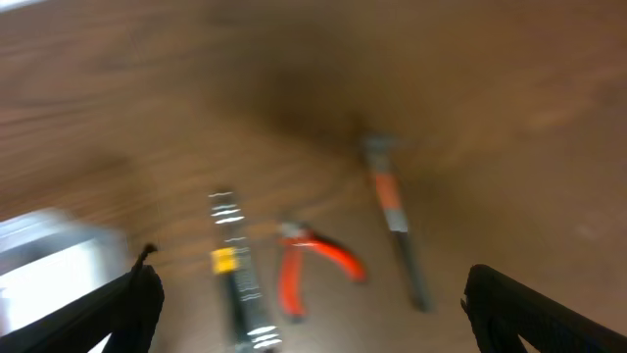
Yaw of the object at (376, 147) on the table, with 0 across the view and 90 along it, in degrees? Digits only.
79
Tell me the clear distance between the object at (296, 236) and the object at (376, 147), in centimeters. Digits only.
4
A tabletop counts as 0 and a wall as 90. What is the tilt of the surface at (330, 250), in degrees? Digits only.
0
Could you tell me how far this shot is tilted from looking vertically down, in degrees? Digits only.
12
